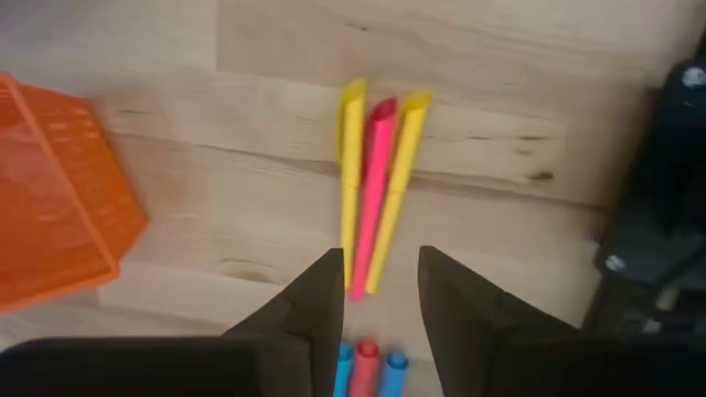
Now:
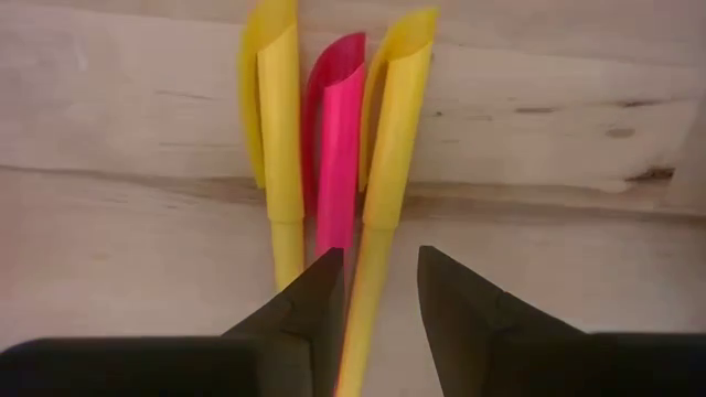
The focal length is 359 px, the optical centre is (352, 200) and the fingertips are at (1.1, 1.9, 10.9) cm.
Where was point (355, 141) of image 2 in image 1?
[387, 148]
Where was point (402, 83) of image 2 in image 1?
[412, 122]
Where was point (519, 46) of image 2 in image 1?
[472, 106]
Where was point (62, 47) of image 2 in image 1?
[252, 94]
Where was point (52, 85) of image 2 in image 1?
[243, 110]
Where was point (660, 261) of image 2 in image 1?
[546, 225]
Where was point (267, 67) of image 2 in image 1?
[350, 112]
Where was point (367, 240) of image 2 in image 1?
[389, 197]
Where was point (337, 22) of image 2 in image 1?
[384, 89]
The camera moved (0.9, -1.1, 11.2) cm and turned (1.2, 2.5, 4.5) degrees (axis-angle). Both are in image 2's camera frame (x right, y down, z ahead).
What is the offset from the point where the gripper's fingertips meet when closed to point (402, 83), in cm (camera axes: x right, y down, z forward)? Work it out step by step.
Same point in image 1: (412, 122)
Lens distortion: small
Without the rotation = (412, 122) rotated by (-1.2, -2.5, -4.5) degrees = (390, 126)
Disparity in y = 126 − 83 = 43 px
Pixels from centre = 126 − 200 = -74 px
Depth = (focal length × move down − pixels from centre × move ahead) ÷ disparity = (359 × (-1.1) − (-74) × 11.2) ÷ 43 = (-394.9 − (-828.8)) ÷ 43 = 433.9 ÷ 43 = 10.1 cm
Right of the camera = (x − centre x) × depth ÷ focal length = (402 − 352) × 10.1 ÷ 359 = 1.4 cm
Down from the camera = (y − centre y) × depth ÷ focal length = (83 − 200) × 10.1 ÷ 359 = -3.3 cm
Offset = (right, down, depth) − fingertips = (1.4, -3.3, 10.1) − (1.1, 1.9, 10.9) = (0.3, -5.2, -0.8) cm
Would the fingertips close on that exact spot? no
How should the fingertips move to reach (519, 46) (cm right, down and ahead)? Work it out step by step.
Same point in image 1: (472, 106)
Lens distortion: small
Without the rotation = (472, 106) rotated by (-1.2, -2.5, -4.5) degrees = (447, 107)
Disparity in x = 447 − 519 = -72 px
Pixels from centre = 447 − 352 = 95 px
Depth = (focal length × move right − pixels from centre × move ahead) ÷ disparity = (359 × 0.9 − 95 × 11.2) ÷ (-72) = (323.1 − 1064) ÷ (-72) = -740.9 ÷ (-72) = 10.3 cm
Right of the camera = (x − centre x) × depth ÷ focal length = (519 − 352) × 10.3 ÷ 359 = 4.8 cm
Down from the camera = (y − centre y) × depth ÷ focal length = (46 − 200) × 10.3 ÷ 359 = -4.4 cm
Offset = (right, down, depth) − fingertips = (4.8, -4.4, 10.3) − (1.1, 1.9, 10.9) = (3.7, -6.3, -0.6) cm
Would the fingertips close on that exact spot? no
